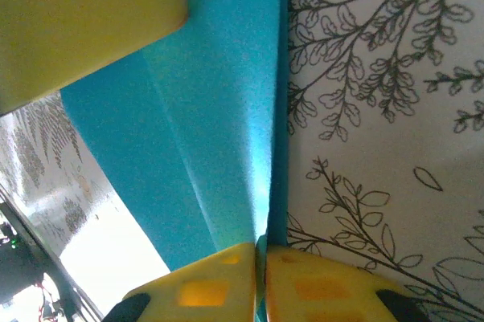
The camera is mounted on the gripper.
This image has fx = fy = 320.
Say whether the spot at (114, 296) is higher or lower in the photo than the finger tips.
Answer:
lower
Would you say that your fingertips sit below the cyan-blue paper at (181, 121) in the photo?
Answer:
yes
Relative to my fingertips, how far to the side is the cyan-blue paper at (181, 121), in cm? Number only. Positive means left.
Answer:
2.5
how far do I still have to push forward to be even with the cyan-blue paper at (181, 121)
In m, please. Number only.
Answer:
0.020
